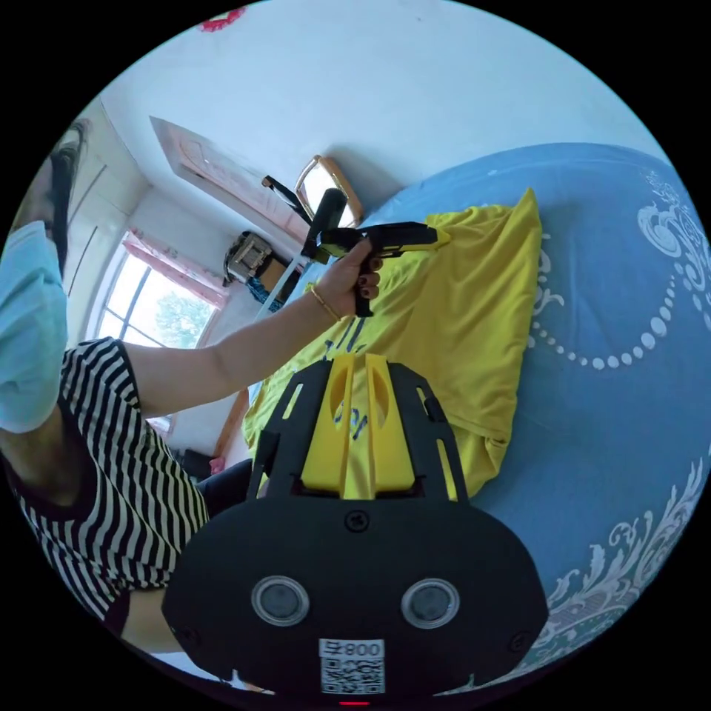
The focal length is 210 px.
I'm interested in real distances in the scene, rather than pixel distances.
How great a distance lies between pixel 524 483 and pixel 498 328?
163 millimetres

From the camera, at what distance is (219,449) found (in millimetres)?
3447

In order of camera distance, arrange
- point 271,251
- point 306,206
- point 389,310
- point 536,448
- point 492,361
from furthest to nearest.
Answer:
point 271,251 > point 306,206 > point 389,310 > point 492,361 > point 536,448

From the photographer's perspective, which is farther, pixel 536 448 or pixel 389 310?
pixel 389 310

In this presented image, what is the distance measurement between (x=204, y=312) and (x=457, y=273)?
3.87 m

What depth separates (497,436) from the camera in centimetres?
15.1

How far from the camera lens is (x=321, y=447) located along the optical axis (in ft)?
0.23

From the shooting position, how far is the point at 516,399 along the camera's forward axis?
15.4 centimetres

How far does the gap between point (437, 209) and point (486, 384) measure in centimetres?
46.5

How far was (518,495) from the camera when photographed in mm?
121

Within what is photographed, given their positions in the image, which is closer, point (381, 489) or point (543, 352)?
point (381, 489)

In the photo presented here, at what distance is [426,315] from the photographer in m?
0.30

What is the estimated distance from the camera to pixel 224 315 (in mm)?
3042

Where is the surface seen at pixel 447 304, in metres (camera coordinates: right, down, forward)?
(0.128, -0.081, 0.276)

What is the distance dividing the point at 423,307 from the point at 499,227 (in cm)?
19.1

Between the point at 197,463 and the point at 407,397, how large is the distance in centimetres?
466.0

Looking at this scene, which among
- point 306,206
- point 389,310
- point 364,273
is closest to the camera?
point 364,273

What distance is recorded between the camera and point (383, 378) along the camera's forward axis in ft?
0.32

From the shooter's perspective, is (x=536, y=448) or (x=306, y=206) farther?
(x=306, y=206)

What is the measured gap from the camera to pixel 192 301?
8.929 ft

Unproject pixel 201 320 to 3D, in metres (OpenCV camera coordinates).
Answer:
(-2.712, -0.676, 2.902)

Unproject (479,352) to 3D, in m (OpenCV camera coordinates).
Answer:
(0.136, -0.008, 0.210)

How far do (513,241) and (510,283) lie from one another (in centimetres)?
8.1
